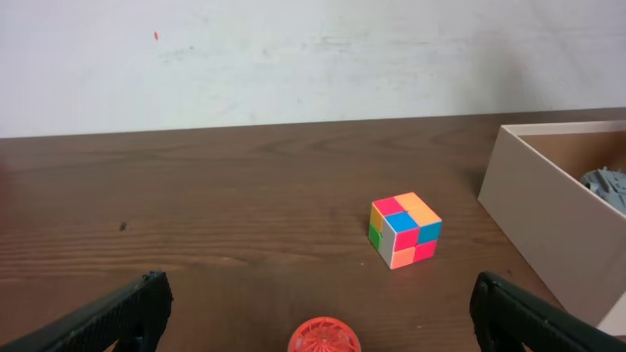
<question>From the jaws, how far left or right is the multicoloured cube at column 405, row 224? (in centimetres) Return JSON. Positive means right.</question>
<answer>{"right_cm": 8.3}</answer>
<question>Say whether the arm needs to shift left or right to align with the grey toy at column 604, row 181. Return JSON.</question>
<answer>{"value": "right"}</answer>
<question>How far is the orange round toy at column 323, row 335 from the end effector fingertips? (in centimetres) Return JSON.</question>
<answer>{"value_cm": 15.7}</answer>
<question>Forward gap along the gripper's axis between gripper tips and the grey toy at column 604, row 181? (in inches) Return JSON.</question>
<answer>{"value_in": 8.1}</answer>
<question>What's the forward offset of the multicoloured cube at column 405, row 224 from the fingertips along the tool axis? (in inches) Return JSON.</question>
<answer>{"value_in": 6.8}</answer>
